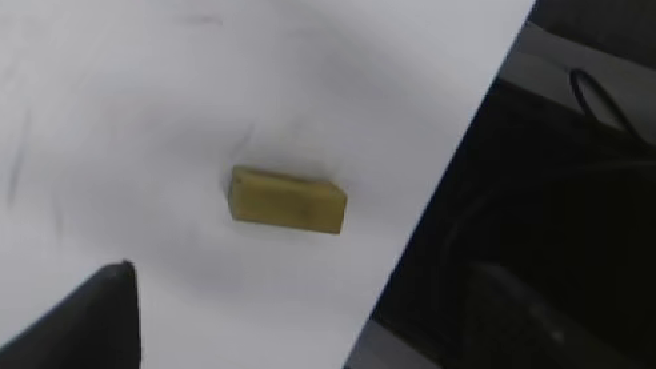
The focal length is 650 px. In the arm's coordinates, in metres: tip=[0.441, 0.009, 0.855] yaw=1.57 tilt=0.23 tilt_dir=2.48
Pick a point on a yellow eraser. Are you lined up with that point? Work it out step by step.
Yellow eraser: pixel (287, 200)
Spot straight below the gripper: (261, 202)
Gap right in the picture ≈ 0.007 m
Gap up in the picture ≈ 0.000 m
Picture right, in the arm's axes = (cos(yaw), sin(yaw)) = (cos(1.57), sin(1.57)) = (0.001, 1.000)
Picture up, in the arm's axes = (-sin(yaw), cos(yaw)) = (-1.000, 0.001)
Move = gap right * picture right + gap up * picture up = 0.007 * (0.001, 1.000) + 0.000 * (-1.000, 0.001) = (0.000, 0.007) m
New position = tip + move = (0.441, 0.009) + (0.000, 0.007) = (0.441, 0.016) m
Length of the move = sqrt(0.000^2 + 0.007^2) = 0.007 m
Lined up (within 0.02 m)? 0.007 < 0.02, so yes
